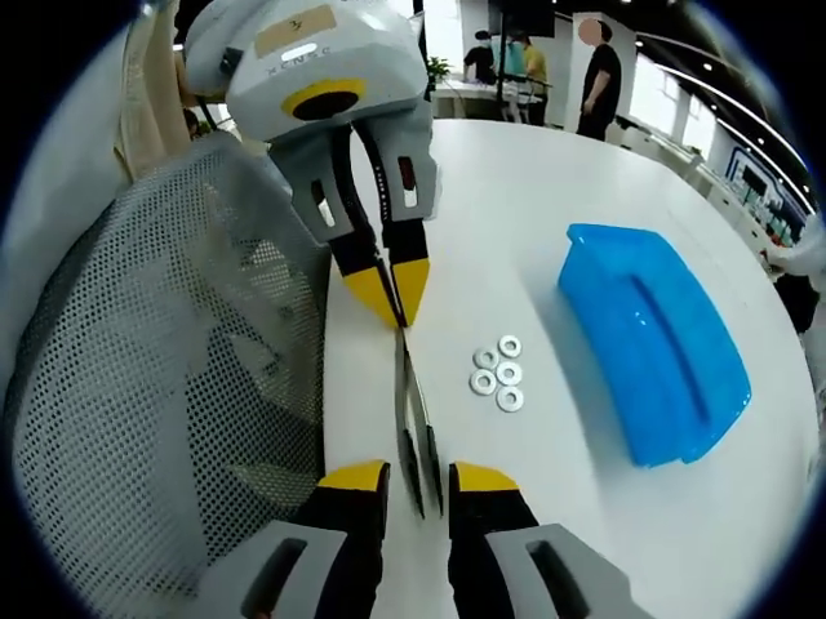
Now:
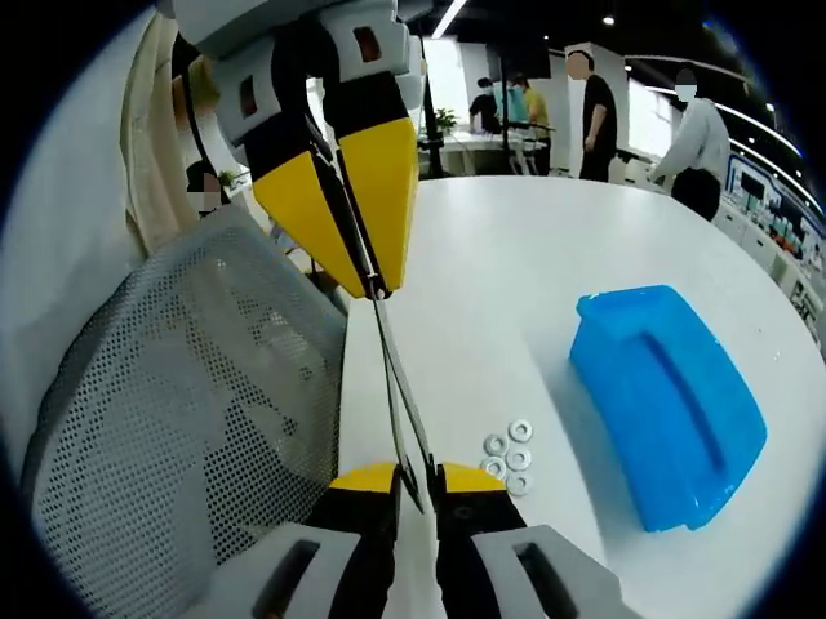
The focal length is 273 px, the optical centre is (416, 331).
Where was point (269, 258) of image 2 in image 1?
[258, 184]
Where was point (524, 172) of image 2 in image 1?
[516, 121]
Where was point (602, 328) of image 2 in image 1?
[592, 257]
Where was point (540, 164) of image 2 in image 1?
[533, 117]
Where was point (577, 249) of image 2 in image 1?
[567, 192]
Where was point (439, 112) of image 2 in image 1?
[432, 60]
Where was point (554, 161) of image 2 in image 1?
[549, 117]
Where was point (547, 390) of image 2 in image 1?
[536, 310]
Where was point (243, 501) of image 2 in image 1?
[226, 435]
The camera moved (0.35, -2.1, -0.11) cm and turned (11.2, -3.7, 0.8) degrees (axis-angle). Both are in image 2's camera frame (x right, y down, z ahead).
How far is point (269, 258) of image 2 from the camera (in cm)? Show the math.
Same point in image 1: (258, 184)
Lens distortion: too large to triangulate
Depth by eye ≈ 19.8 cm
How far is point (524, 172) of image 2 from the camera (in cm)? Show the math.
Same point in image 1: (516, 121)
Lens distortion: too large to triangulate
Depth by eye ≈ 184.4 cm
